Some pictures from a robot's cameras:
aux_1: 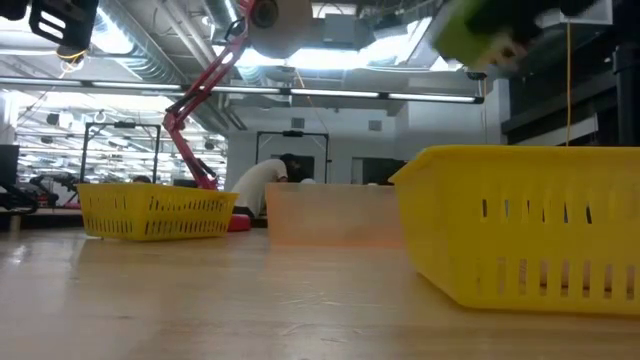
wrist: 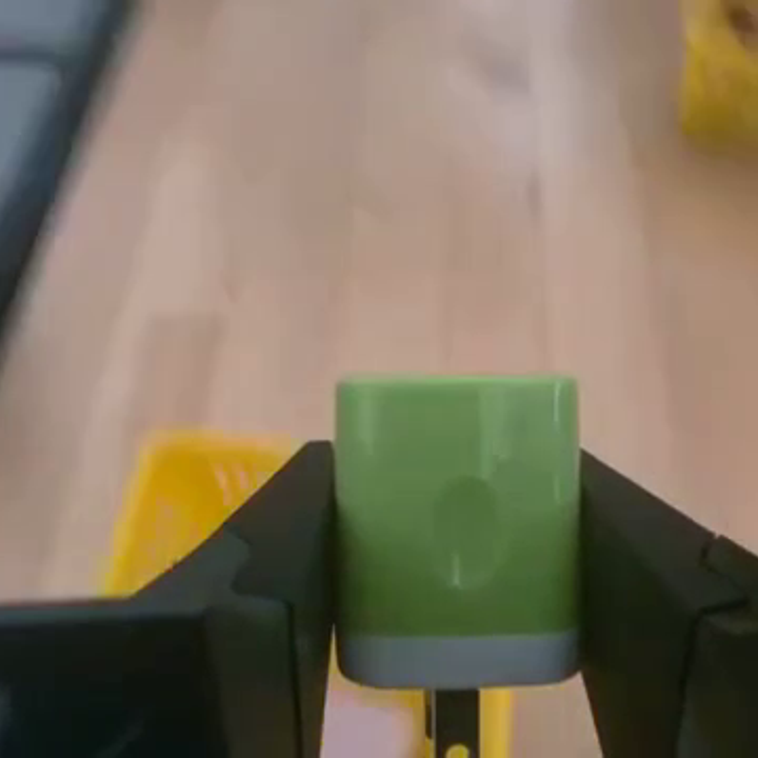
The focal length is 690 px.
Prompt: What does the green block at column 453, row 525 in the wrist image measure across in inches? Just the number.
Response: 1

